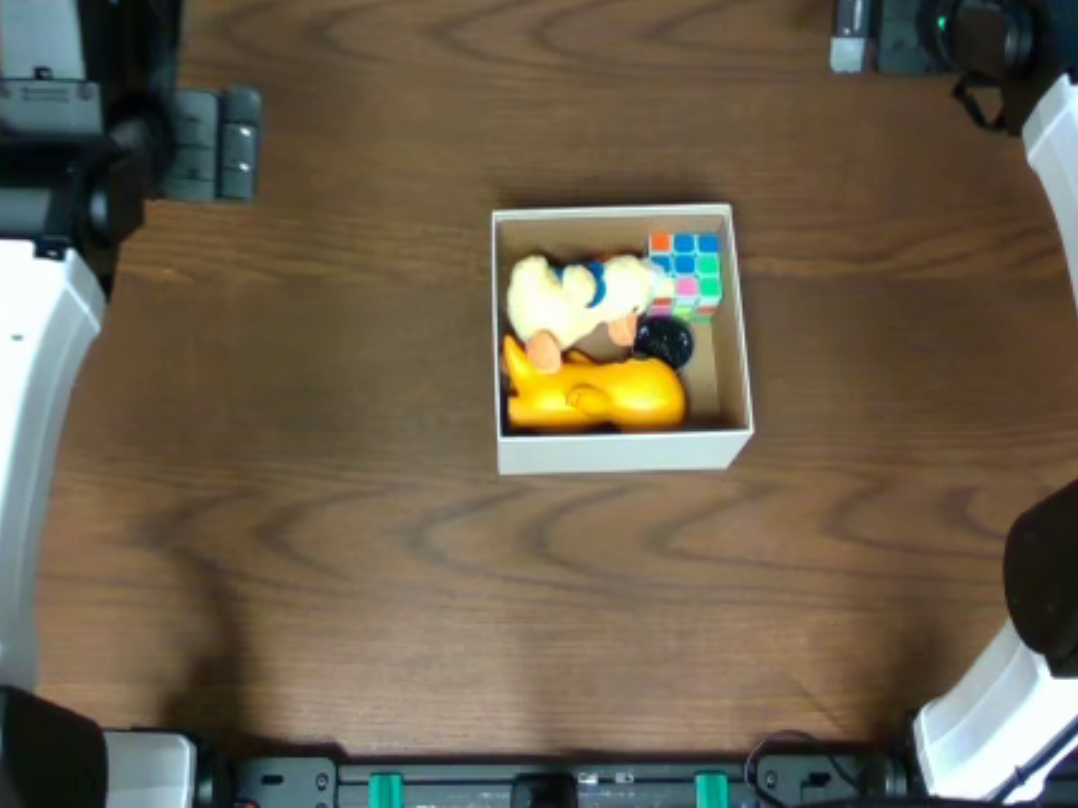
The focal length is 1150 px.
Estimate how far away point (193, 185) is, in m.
0.67
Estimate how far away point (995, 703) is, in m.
0.59
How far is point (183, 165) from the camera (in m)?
0.67
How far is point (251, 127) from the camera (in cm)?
68.3
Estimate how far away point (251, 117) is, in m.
0.69
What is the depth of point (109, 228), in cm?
50.7
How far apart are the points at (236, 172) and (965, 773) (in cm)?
53.9
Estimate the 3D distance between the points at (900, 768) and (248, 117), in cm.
55.7
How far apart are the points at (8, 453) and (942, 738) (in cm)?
52.8
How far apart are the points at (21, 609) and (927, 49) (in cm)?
58.5
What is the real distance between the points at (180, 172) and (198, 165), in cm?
1.1
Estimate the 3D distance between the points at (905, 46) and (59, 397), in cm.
52.5
